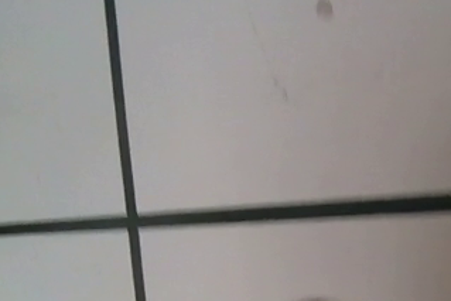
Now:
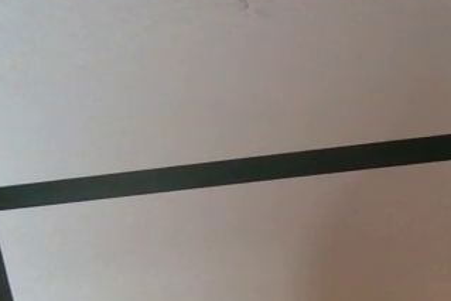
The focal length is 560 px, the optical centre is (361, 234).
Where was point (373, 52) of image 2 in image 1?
[370, 131]
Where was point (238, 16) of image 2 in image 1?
[286, 105]
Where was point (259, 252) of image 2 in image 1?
[291, 269]
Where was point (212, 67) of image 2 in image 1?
[270, 139]
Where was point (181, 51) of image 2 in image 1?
[252, 128]
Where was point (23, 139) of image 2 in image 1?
[163, 181]
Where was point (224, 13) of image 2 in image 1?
[278, 103]
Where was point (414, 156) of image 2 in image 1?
[396, 208]
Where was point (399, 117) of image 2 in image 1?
[386, 179]
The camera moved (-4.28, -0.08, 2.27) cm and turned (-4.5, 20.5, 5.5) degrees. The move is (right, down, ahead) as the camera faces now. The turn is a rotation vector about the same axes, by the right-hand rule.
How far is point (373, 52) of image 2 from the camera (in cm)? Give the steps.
Match in image 1: (370, 131)
Lens distortion: small
With the camera's turn undone = (370, 131) rotated by (4.5, -20.5, -5.5) degrees = (147, 86)
Parallax in x = 147 - 373 = -226 px
Pixels from centre = 147 - 361 = -214 px
Depth = (focal length · move right - pixels from centre · move ahead) / parallax = (560 · (-4.28) - (-214) · 2.27) / (-226) = (-2396.8 - (-485.78)) / (-226) = -1911.02 / (-226) = 8.5 cm
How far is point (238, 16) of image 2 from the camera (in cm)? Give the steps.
Match in image 1: (286, 105)
Lens distortion: small
With the camera's turn undone = (286, 105) rotated by (4.5, -20.5, -5.5) degrees = (40, 57)
Parallax in x = 40 - 238 = -198 px
Pixels from centre = 40 - 361 = -321 px
Depth = (focal length · move right - pixels from centre · move ahead) / parallax = (560 · (-4.28) - (-321) · 2.27) / (-198) = (-2396.8 - (-728.67)) / (-198) = -1668.13 / (-198) = 8.4 cm
